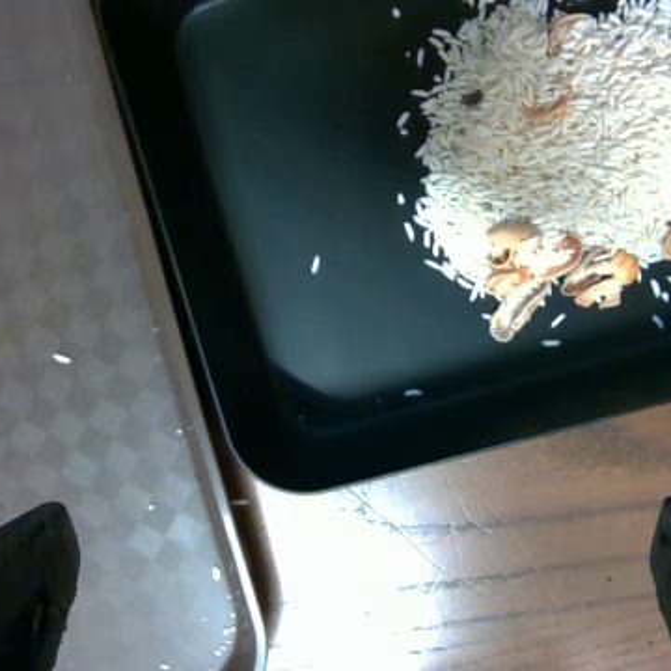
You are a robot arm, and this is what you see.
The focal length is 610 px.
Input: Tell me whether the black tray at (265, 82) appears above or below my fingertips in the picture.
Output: above
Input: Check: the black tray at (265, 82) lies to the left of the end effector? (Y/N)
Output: Y
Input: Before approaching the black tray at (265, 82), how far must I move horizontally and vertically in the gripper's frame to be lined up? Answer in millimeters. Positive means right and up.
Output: (-33, 63)
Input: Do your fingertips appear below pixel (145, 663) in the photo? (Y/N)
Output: N
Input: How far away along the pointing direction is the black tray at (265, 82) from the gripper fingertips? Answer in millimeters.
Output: 170
